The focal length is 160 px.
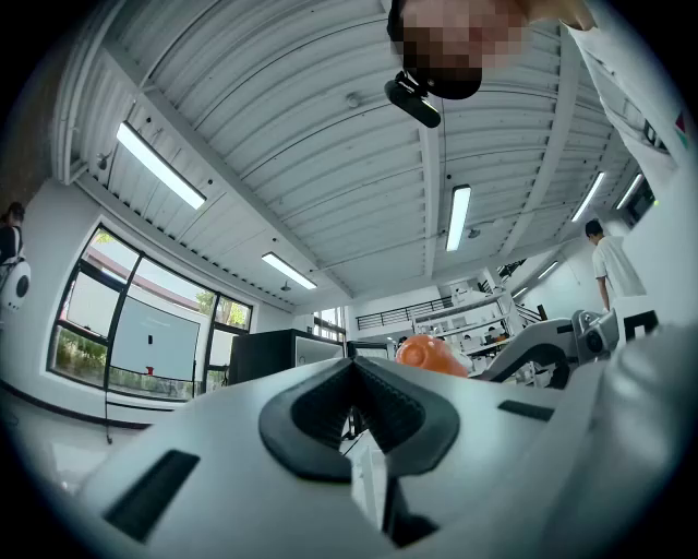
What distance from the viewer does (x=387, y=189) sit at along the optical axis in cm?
176.6

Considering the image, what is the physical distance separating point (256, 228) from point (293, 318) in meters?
3.290

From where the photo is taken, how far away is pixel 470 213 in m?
2.091

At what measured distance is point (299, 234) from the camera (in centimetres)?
226.5

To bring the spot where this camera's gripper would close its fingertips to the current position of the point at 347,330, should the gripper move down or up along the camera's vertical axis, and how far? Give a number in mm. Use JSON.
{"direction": "down", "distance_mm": 1522}

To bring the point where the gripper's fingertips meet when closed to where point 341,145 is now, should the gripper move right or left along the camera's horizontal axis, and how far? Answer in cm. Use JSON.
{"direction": "left", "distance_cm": 9.8}

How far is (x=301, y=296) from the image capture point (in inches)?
163.48

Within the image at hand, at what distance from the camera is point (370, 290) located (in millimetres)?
4048

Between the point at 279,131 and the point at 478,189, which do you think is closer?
the point at 279,131

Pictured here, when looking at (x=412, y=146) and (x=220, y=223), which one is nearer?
(x=412, y=146)

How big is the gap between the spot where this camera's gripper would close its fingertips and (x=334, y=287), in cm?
375.6

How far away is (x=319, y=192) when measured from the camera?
173.4cm

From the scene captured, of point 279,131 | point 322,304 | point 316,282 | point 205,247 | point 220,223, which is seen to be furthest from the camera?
point 322,304

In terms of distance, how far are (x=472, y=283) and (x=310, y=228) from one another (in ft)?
19.917

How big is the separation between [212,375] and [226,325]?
1.050m

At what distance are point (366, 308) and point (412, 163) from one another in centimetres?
451.4

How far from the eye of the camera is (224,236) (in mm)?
2071

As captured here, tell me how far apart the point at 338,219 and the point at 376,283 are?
83.07 inches

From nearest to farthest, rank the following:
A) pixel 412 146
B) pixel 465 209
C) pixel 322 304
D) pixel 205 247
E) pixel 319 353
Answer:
pixel 319 353, pixel 412 146, pixel 465 209, pixel 205 247, pixel 322 304

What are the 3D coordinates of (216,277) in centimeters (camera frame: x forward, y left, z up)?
(265.7, 259.8, 2.3)

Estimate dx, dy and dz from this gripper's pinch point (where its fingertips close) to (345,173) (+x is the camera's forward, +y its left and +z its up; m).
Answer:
(1.447, 0.074, 1.169)

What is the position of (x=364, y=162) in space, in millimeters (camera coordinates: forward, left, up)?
(1466, -136, 1189)

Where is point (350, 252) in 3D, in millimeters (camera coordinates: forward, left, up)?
(2777, 13, 449)

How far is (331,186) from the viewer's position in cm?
167.8

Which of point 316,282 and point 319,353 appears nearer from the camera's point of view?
point 319,353

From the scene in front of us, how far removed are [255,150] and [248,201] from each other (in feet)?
1.766

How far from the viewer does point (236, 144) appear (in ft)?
3.608
